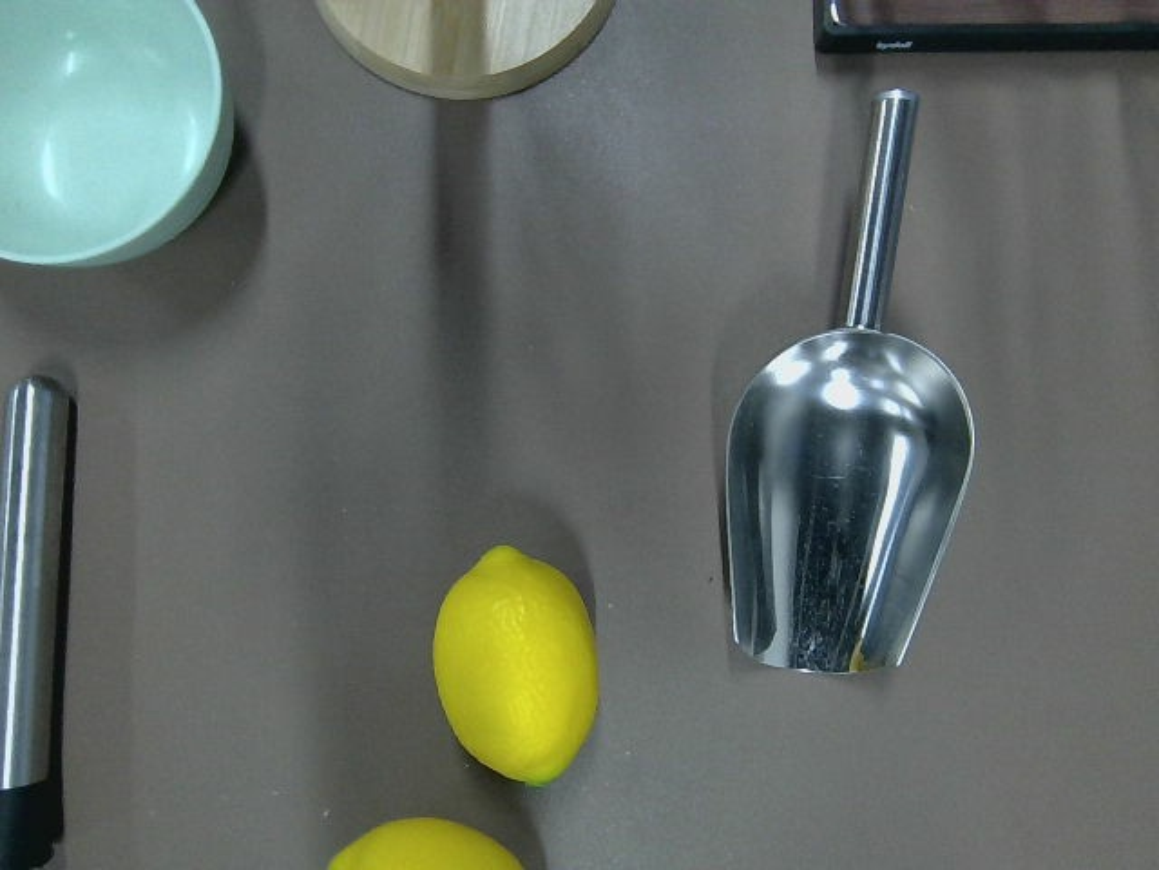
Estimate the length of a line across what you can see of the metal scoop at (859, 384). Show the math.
Actual span ≈ 8.1 cm
Endpoints: (776, 357), (971, 422)
Span in pixels = √((971 − 776)² + (422 − 357)²) = 206 px
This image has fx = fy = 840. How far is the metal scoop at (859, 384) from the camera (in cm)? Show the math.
Depth = focal length × actual span ÷ span in pixels = 840 × 8.1 ÷ 206 = 33.0 cm
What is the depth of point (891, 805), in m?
0.361
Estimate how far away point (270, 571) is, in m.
0.373
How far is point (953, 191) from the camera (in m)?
0.378
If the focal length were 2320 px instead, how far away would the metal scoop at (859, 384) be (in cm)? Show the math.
Depth = focal length × actual span ÷ span in pixels = 2320 × 8.1 ÷ 206 = 91.2 cm
